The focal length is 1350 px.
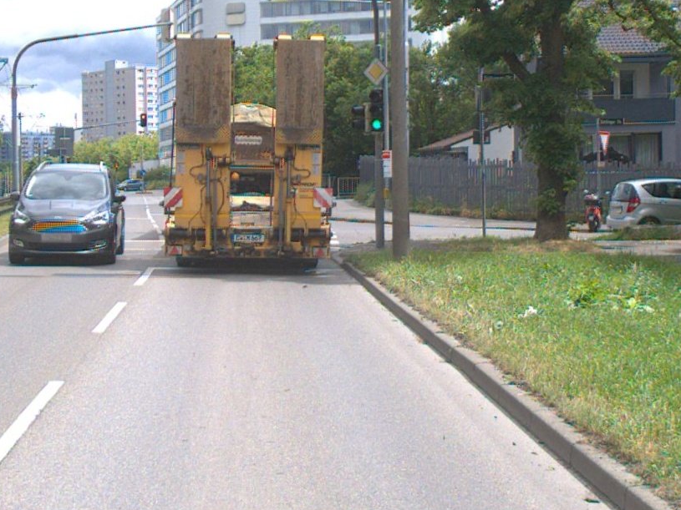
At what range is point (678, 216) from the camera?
3623 centimetres

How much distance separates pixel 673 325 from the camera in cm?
1054

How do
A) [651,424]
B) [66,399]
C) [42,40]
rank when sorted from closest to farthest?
[651,424] → [66,399] → [42,40]

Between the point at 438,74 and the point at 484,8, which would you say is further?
the point at 438,74

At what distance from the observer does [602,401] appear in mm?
8171

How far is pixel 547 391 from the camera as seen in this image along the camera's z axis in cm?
886

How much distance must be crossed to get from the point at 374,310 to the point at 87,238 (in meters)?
8.30

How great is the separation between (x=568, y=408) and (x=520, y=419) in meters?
0.60

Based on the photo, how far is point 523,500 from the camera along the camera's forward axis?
669 cm

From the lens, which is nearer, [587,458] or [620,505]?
[620,505]

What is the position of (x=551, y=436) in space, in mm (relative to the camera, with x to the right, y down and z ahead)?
(1247, 1016, 8149)

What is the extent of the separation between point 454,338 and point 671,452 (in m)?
5.26

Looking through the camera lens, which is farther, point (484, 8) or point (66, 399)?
point (484, 8)

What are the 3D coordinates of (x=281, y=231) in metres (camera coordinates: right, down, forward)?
(-0.89, -0.34, 20.15)

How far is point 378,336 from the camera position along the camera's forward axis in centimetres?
1304

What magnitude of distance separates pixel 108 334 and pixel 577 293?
4.63 metres

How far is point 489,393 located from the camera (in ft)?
32.5

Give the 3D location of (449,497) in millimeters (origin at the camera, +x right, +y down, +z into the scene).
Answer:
(528, 1122, 6695)

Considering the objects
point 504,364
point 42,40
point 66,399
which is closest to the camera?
point 66,399

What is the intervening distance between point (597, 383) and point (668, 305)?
3.94m

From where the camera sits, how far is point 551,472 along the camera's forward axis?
7354 millimetres

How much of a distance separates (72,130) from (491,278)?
5918cm

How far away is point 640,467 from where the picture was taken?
685 cm
